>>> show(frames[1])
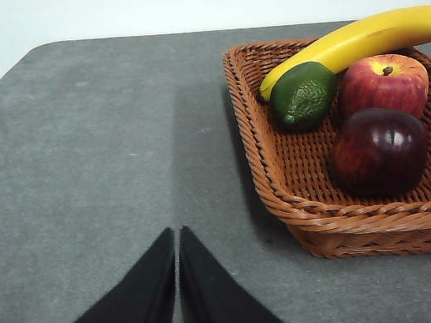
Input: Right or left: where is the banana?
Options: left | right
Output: right
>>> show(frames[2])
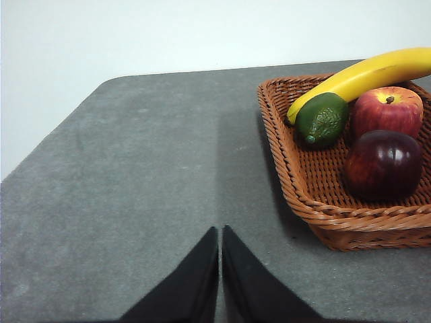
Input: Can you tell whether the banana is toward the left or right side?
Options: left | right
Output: right
